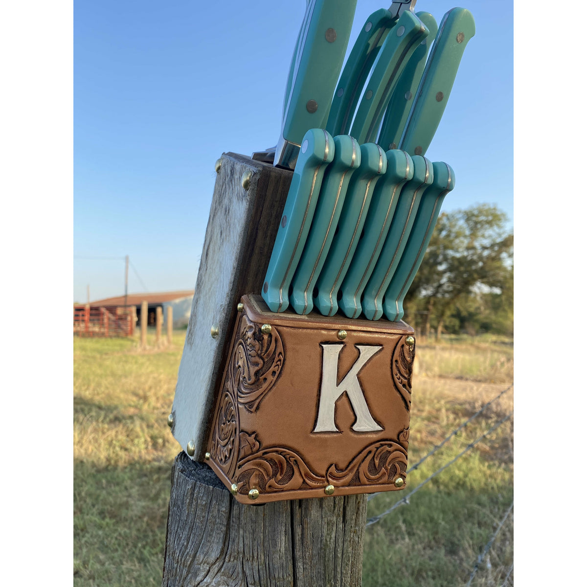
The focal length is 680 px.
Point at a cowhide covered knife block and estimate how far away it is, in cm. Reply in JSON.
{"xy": [284, 367], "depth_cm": 43.9}
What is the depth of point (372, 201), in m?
0.443
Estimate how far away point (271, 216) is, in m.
0.472
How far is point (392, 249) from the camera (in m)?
0.453
